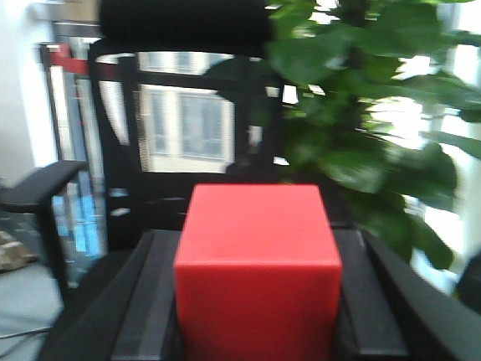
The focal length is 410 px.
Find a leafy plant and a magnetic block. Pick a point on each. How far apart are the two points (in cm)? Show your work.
Leafy plant: pixel (376, 85), depth: about 91.4 cm
Magnetic block: pixel (258, 273), depth: about 7.8 cm
Offset in the image plane: about 31.8 cm
Depth offset = 91.4 - 7.8 = 83.6 cm
Total distance = sqrt(offset in the image plane^2 + depth offset^2) = sqrt(31.8^2 + 83.6^2) = 89.4 cm
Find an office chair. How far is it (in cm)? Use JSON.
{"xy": [185, 9], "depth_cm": 91.8}
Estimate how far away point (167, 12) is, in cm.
92.0
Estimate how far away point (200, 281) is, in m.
0.078
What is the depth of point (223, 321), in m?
0.082
